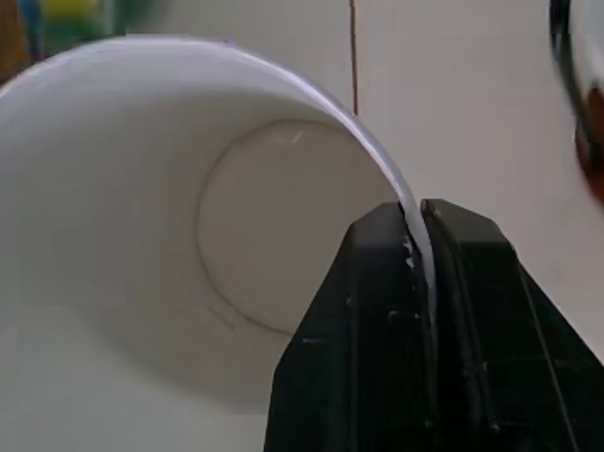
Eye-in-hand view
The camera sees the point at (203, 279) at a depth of 16.6 cm.
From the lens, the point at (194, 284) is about 16.4 cm away.
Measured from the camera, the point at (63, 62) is 9.0 cm away.
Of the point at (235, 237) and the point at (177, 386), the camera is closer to the point at (177, 386).
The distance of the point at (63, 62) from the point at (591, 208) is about 24.7 cm.
